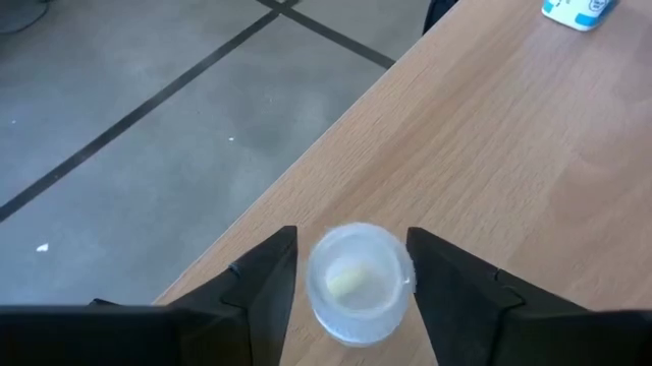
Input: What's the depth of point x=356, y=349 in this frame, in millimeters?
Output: about 139 millimeters
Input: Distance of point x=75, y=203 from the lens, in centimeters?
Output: about 133.3 centimeters
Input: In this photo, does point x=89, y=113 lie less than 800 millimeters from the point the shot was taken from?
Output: no
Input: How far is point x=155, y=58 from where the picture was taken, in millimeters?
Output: about 1727 millimeters
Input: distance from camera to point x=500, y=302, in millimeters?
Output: about 62 millimeters
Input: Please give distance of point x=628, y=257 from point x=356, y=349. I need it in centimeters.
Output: about 13.0 centimeters
